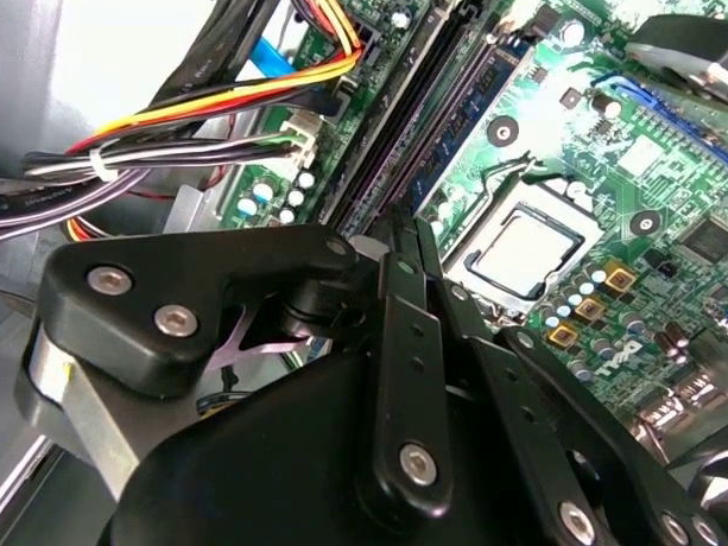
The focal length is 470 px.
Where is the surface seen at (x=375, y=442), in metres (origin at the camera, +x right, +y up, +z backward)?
(0.002, -0.024, -0.066)

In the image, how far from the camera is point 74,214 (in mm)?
144

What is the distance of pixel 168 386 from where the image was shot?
0.073m

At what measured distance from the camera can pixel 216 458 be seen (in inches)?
2.39

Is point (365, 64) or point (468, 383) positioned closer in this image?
point (468, 383)

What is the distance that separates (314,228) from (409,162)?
7.4cm

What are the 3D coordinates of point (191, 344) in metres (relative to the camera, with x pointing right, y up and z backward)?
(-0.027, -0.011, -0.074)

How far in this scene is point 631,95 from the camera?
0.155 meters

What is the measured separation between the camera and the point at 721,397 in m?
0.228

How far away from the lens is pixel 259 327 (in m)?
0.116

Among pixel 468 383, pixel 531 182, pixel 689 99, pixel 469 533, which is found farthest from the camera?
pixel 531 182

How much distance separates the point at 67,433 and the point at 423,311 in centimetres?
7.2

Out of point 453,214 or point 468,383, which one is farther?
point 453,214

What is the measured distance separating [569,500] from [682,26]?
0.385 feet

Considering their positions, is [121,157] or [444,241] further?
[444,241]

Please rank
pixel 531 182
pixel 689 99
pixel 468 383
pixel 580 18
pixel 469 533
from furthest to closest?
pixel 531 182, pixel 580 18, pixel 689 99, pixel 468 383, pixel 469 533

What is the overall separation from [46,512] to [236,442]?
0.205 meters

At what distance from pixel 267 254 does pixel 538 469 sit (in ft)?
0.219

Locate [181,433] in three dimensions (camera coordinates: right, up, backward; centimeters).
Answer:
(-2.5, -2.2, -6.4)

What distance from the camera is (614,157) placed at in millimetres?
181

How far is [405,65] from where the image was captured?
152mm

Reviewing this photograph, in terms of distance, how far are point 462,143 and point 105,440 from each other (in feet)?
0.490

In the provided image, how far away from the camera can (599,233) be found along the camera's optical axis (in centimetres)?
19.3
